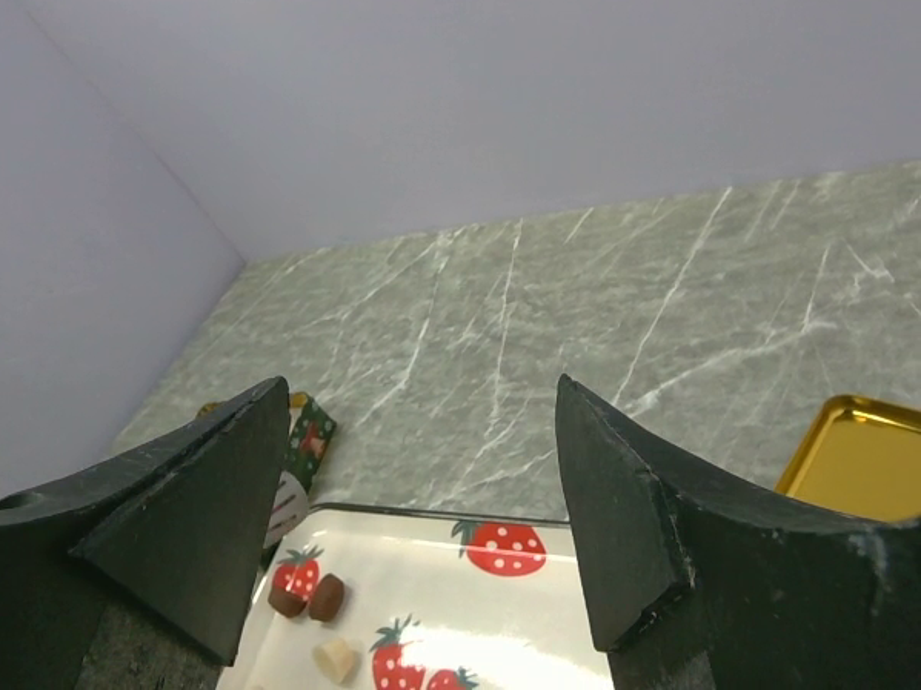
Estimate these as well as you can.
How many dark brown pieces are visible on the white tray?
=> Two pieces
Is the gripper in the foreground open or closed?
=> Open
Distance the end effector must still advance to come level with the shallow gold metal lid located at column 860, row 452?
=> approx. 10.4 centimeters
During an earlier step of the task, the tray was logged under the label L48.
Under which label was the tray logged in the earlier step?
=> The tray was logged under the label L48.
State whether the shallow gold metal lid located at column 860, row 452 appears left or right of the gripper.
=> right
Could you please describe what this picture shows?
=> Two dark gripper fingers extend over a grey marbled surface holding a white tray with a strawberry pattern and small brown and cream pieces on it, a gold tray to the right, and a dark patterned item to the left, with pale walls behind.
